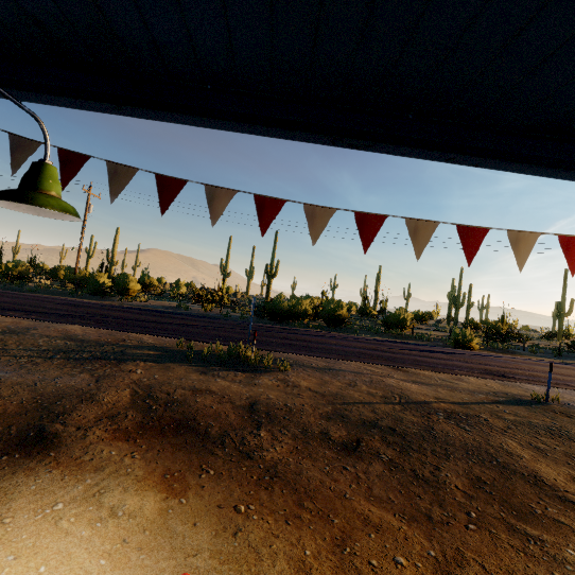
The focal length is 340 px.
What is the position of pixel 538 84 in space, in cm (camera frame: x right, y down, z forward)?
(198, -162, 271)

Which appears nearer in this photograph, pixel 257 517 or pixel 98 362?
pixel 257 517

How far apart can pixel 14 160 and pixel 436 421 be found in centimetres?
786

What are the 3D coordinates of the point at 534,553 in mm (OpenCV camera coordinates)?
(2558, 2759, 3744)

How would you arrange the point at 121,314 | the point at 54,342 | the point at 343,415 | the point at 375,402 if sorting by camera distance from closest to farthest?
the point at 343,415, the point at 375,402, the point at 54,342, the point at 121,314

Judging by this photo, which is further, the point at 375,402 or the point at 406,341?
the point at 406,341

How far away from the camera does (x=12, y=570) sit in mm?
2550

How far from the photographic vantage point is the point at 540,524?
4244 millimetres

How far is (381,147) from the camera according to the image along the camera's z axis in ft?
11.4

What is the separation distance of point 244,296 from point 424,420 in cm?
4387

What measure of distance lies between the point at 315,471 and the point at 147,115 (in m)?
4.74

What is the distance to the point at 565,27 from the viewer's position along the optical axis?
2.16 meters

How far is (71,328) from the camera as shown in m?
10.9

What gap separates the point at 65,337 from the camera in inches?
376

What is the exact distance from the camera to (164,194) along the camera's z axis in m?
3.29

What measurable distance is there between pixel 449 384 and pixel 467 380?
143 cm

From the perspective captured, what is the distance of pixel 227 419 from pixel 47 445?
2.51m

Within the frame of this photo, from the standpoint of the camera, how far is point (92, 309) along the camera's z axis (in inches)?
640

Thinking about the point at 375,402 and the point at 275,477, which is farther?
the point at 375,402

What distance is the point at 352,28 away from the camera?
2.35 m

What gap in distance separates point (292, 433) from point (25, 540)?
3.57 metres

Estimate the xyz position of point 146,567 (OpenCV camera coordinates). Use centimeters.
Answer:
(-114, 225, 279)

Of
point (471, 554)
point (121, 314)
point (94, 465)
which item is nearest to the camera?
point (471, 554)
